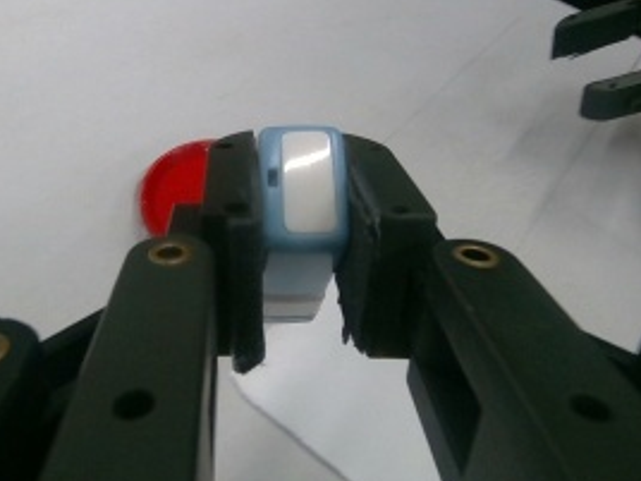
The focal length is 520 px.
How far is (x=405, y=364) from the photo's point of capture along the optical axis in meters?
0.225

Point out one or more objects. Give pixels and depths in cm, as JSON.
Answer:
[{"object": "small blue-and-white block", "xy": [300, 197], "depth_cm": 10.0}]

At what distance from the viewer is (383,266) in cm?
8.8

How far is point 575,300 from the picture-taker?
0.894ft

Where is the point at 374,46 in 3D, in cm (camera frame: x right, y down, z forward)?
(3.6, -13.5, 36.4)

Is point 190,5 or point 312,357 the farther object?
point 190,5

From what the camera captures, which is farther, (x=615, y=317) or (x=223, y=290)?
(x=615, y=317)

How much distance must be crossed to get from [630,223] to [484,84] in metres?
0.127

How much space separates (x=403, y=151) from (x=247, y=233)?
0.773 ft

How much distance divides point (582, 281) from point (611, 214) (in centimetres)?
6.2

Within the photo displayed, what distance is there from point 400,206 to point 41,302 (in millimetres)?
167

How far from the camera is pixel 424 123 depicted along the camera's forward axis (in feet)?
1.074

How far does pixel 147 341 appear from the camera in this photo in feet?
0.196

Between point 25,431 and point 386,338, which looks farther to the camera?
point 386,338

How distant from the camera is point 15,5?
29.5cm

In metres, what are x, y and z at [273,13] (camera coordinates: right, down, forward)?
(-0.033, -0.160, 0.360)

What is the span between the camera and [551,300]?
0.240 ft

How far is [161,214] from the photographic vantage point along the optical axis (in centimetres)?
22.1
